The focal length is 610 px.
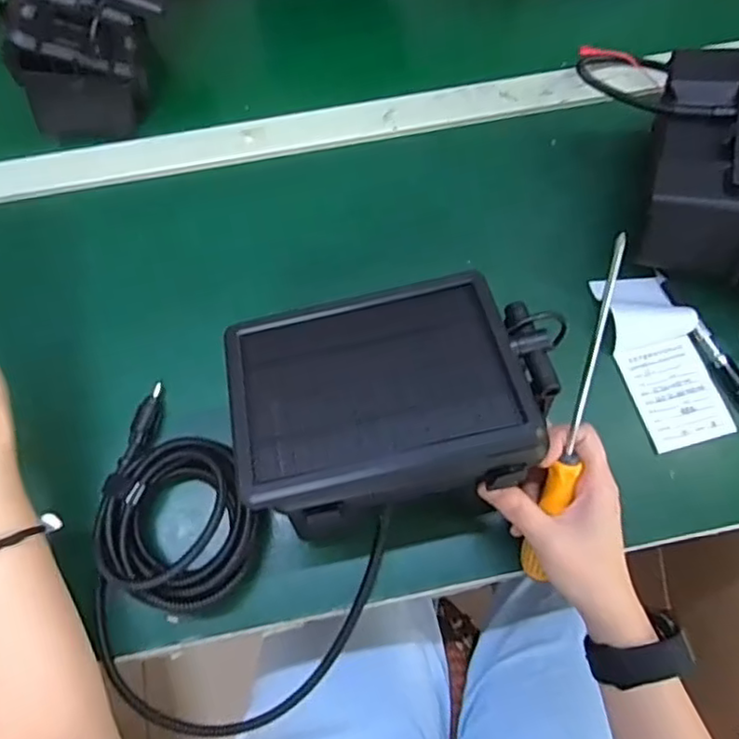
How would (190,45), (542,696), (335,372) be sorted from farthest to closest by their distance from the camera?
(190,45)
(542,696)
(335,372)

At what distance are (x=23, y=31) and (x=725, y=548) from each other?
83.1 centimetres

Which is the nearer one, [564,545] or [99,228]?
[564,545]

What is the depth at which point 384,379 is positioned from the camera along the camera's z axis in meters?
0.355

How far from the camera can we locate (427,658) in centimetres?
61.9

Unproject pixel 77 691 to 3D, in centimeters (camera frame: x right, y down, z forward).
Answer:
(-17.4, 19.2, 36.9)

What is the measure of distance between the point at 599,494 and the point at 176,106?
63.7 centimetres

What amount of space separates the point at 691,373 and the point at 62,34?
0.561 metres

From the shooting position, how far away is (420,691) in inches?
23.20

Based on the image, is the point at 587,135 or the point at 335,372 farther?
the point at 587,135

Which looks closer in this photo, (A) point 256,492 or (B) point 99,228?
(A) point 256,492

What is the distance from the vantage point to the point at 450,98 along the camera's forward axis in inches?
23.35

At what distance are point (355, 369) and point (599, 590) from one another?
0.213m

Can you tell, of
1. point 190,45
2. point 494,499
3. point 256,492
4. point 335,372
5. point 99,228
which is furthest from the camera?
point 190,45

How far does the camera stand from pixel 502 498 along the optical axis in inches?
15.92

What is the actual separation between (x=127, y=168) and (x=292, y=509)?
0.360 metres

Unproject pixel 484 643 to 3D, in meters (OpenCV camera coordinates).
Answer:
(0.119, 0.283, 0.645)

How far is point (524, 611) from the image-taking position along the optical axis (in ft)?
2.066

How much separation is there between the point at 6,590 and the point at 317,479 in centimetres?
20.1

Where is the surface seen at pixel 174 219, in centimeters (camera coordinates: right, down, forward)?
(-17.4, -13.4, 54.1)

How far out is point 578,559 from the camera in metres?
0.395

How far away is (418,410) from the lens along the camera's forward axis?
34.1 cm

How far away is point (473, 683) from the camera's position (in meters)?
0.623
